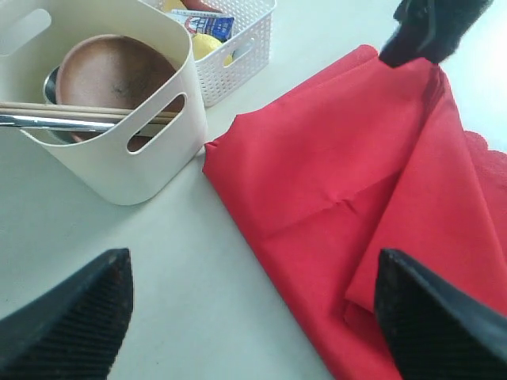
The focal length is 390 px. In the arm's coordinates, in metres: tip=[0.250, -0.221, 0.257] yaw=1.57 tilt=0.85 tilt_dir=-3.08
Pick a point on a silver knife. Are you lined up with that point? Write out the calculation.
Silver knife: pixel (47, 122)
Where the gripper would land if lowered vertically: (275, 347)
Gap right in the picture: about -0.191 m
Gap up in the picture: about 0.172 m
Picture right, in the arm's axes = (cos(yaw), sin(yaw)) = (cos(1.57), sin(1.57)) = (0.001, 1.000)
Picture up, in the arm's axes = (-sin(yaw), cos(yaw)) = (-1.000, 0.001)
Move = gap right * picture right + gap up * picture up = -0.191 * (0.001, 1.000) + 0.172 * (-1.000, 0.001) = (-0.172, -0.191) m
New position = tip + move = (0.250, -0.221) + (-0.172, -0.191) = (0.078, -0.412) m
Distance to move = sqrt((-0.172)^2 + (-0.191)^2) = 0.257 m
Lined up (within 0.02 m)? 0.257 >= 0.02, so no
